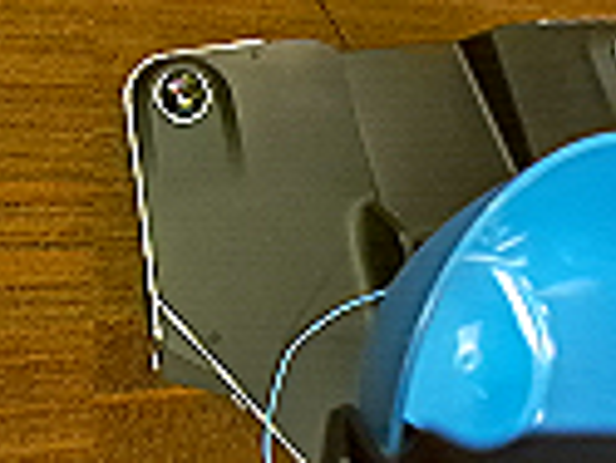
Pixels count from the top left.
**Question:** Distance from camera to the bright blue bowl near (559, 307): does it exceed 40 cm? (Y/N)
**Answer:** N

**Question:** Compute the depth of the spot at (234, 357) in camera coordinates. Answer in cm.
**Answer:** It's roughly 39.6 cm from the lens.

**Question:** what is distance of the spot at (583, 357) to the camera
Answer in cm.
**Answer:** It's roughly 18.4 cm from the lens.

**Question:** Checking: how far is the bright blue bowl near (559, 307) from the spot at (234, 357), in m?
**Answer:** It's about 0.280 m.

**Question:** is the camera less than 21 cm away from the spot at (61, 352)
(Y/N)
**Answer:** N

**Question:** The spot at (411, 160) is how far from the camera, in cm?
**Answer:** About 49.7 cm.

